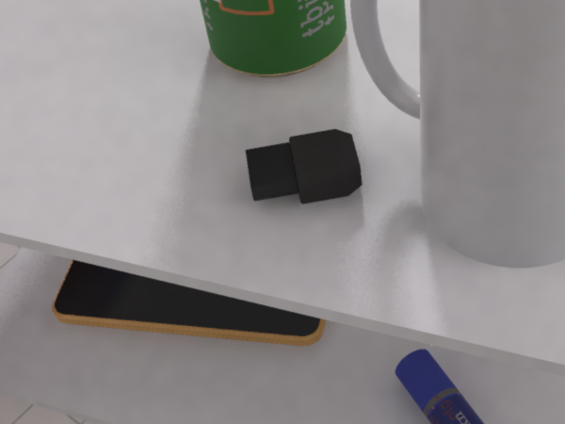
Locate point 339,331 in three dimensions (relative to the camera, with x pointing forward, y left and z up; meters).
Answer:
(0.486, -0.032, -0.066)

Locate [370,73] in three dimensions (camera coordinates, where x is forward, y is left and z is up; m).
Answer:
(0.338, -0.034, 0.053)

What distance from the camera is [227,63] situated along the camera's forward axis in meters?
0.403

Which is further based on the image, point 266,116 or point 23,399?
point 23,399

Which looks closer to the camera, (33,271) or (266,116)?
(266,116)

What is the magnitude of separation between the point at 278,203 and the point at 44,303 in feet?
0.764

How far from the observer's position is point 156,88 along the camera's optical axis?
408 mm

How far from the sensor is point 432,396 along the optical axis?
0.430 m

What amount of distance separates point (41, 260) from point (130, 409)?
130mm

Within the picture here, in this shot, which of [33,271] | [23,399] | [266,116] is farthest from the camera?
[33,271]

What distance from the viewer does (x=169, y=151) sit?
377 mm

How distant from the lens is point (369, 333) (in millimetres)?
483

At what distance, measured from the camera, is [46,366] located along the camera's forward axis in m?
0.495

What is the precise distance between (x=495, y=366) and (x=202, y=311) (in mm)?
164

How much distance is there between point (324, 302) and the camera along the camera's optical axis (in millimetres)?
313

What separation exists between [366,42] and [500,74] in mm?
86

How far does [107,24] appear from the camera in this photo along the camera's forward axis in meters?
0.448
